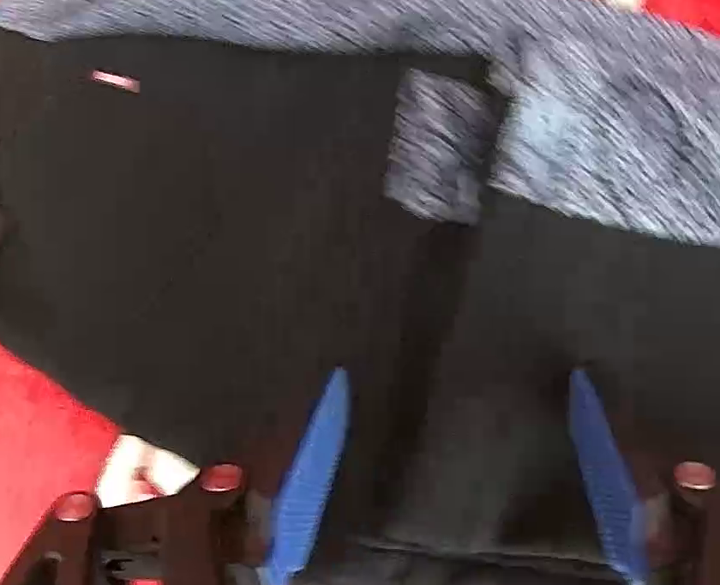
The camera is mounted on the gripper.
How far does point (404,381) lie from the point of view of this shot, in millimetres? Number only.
133

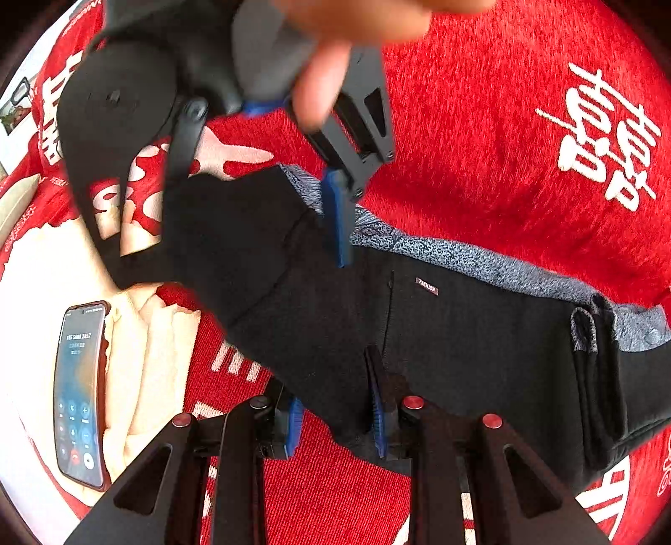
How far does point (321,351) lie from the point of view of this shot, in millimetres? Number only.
111

